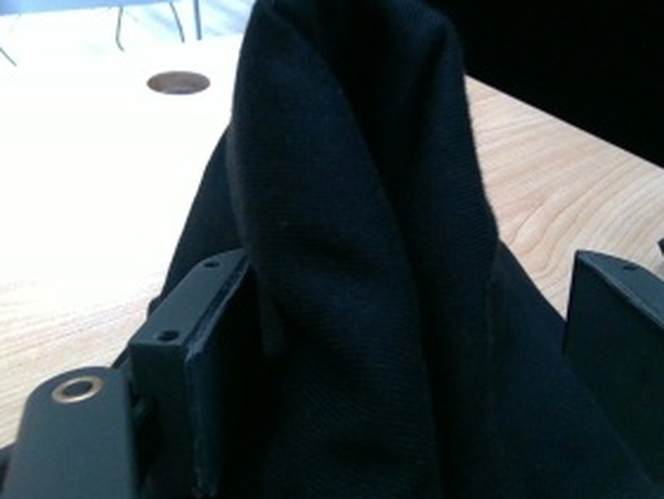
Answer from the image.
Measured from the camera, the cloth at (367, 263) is 8 cm away.
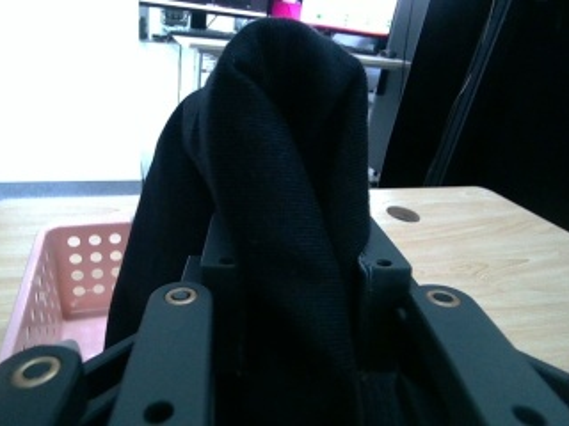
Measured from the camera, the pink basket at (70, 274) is 30 cm away.
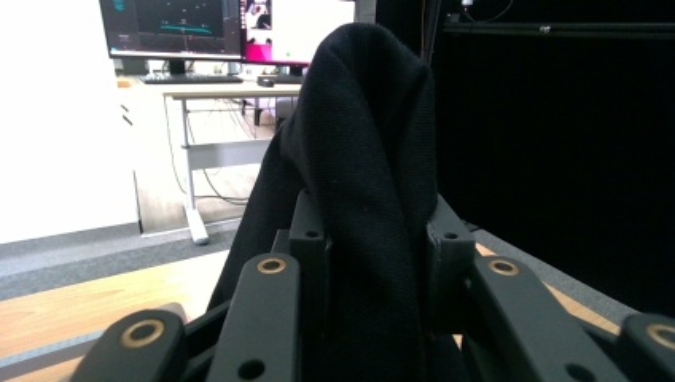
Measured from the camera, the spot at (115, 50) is 153 cm away.
